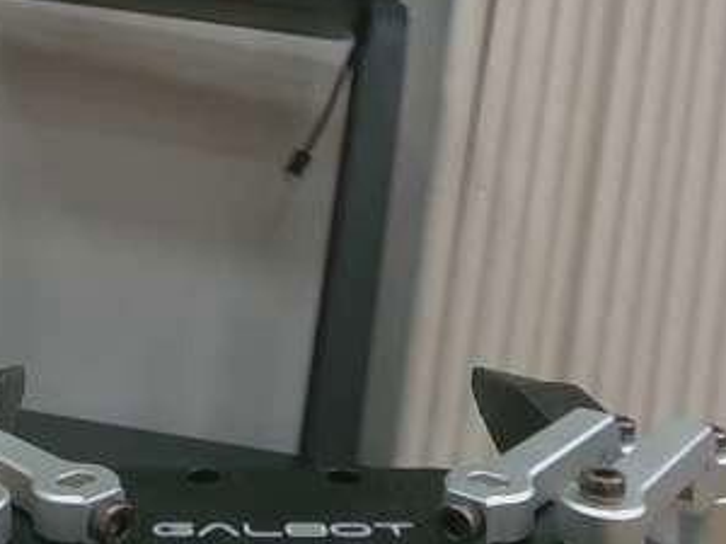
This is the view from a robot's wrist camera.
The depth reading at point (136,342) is 1.138 m.
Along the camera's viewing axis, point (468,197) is 1.023 m out.
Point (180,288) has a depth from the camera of 1.139 m.
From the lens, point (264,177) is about 1.137 m away.
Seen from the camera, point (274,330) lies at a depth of 1.161 m.
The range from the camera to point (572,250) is 1.042 m.
